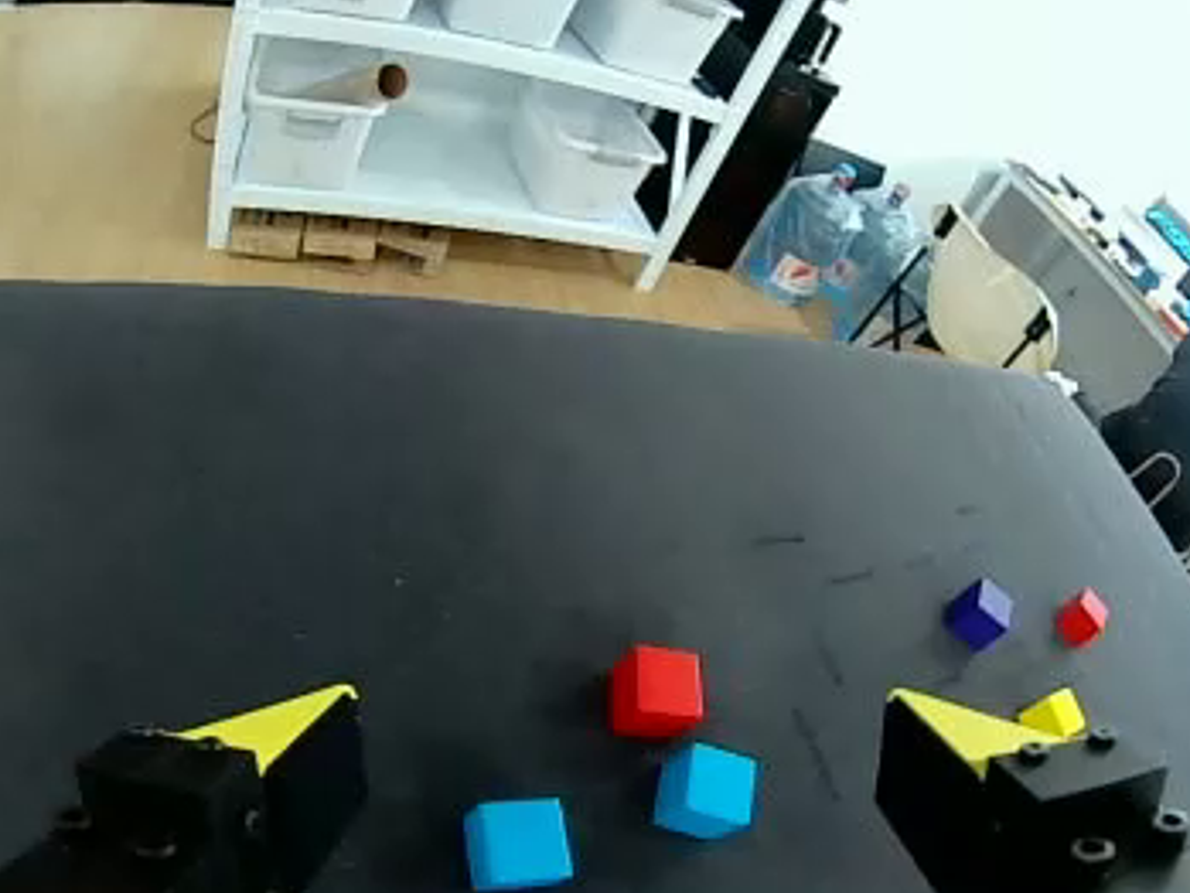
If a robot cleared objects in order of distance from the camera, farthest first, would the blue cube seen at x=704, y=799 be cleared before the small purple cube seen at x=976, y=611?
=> no
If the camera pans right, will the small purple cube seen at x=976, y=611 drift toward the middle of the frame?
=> yes
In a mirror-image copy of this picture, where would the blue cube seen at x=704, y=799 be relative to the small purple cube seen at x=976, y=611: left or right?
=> right
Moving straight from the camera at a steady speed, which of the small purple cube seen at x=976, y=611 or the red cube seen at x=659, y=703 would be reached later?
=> the small purple cube
